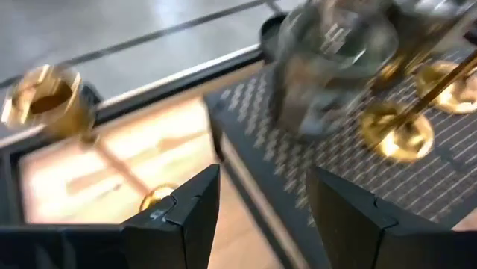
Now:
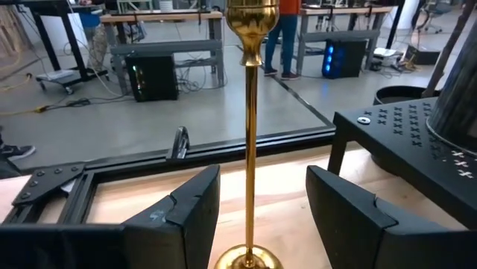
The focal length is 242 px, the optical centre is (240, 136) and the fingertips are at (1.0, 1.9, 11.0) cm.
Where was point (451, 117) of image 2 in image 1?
[281, 115]
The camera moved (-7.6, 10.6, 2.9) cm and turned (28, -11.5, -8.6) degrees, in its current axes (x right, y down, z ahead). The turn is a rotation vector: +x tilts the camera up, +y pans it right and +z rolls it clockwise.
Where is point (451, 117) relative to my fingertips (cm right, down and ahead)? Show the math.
In image 1: (281, 115)
Lens distortion: small
Without the rotation = (281, 115) rotated by (-28, 11.5, 8.6) degrees = (334, 253)
Shift in y = 253 - 117 = 136 px
Pixels from centre = 253 - 136 = 117 px
Depth = (focal length * move down - pixels from centre * move ahead) / shift = (242 * 10.6 - 117 * 2.9) / 136 = (2565.2 - 339.3) / 136 = 2225.9 / 136 = 16.4 cm
Right of the camera ~ 14.5 cm
Down from the camera ~ -1.3 cm
From the fingertips = (right, down, depth) - fingertips = (14.5, -1.3, 16.4) - (1.0, 1.9, 11.0) = (13.5, -3.2, 5.4) cm
Between the fingers? no
